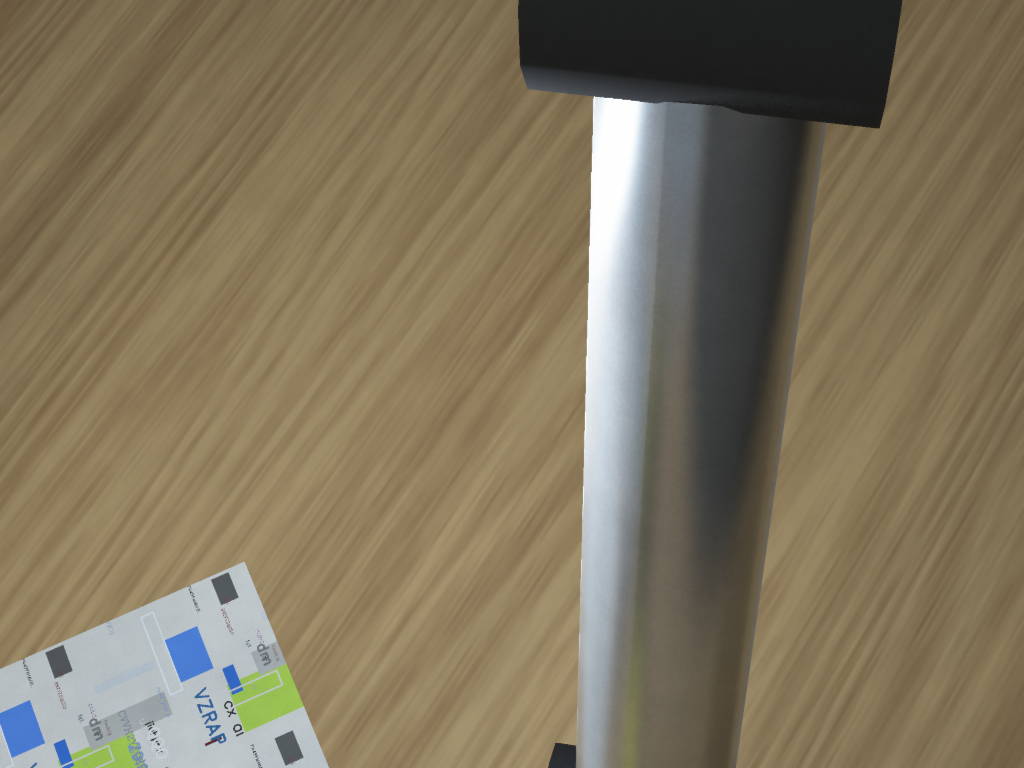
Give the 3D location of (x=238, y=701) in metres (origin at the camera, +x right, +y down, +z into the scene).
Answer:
(-0.115, 0.133, 0.841)

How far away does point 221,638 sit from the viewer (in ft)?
2.80

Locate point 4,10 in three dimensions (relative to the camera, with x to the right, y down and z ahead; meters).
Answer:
(-0.249, -0.184, 0.987)

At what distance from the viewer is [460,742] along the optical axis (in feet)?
2.72

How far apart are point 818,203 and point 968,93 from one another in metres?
0.09

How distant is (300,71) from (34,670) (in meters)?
0.31

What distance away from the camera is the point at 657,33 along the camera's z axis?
37.3cm

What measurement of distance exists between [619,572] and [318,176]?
0.46 meters

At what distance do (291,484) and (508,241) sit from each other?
150 millimetres

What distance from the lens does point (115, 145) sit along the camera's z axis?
0.95m

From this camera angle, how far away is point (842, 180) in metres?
0.92

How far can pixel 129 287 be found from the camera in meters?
0.92

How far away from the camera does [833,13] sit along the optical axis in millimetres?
364

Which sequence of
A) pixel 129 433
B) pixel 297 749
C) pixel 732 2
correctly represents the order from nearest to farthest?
pixel 732 2 → pixel 297 749 → pixel 129 433

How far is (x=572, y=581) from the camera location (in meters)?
0.85

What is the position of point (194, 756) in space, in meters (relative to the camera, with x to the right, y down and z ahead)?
(-0.132, 0.154, 0.833)

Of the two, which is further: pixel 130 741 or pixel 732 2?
pixel 130 741

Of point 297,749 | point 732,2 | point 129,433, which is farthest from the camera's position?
point 129,433

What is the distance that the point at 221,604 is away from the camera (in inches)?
33.79

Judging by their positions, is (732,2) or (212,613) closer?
(732,2)

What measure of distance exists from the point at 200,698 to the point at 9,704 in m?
0.08

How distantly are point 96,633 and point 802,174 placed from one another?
522mm
